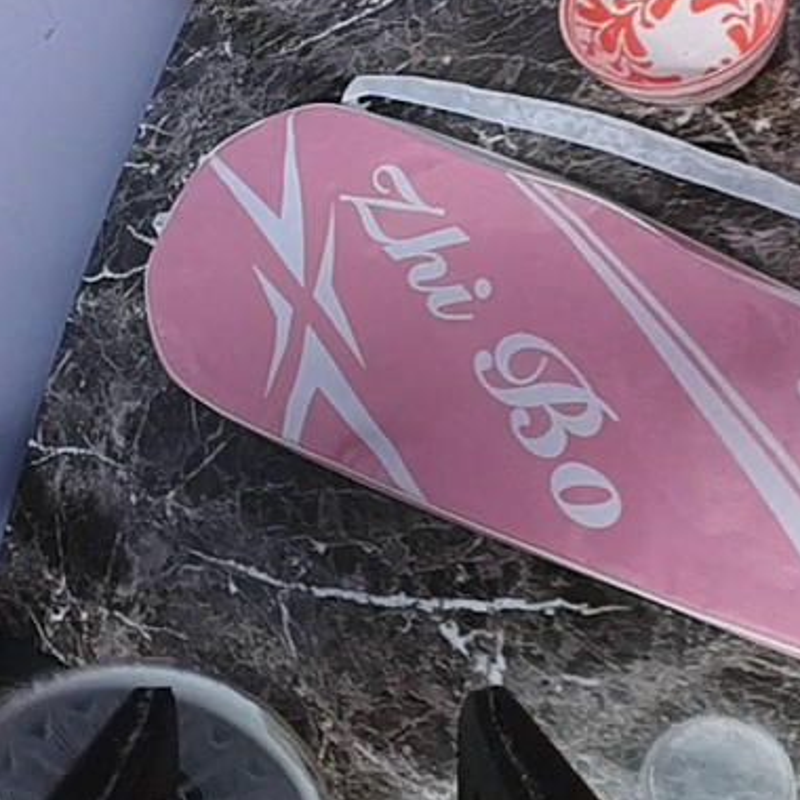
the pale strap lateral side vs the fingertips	right
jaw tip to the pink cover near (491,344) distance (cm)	27.8
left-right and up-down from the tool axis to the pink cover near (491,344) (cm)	8.6 right, 5.9 down
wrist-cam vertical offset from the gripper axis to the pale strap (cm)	4.1 up
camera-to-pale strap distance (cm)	32.2
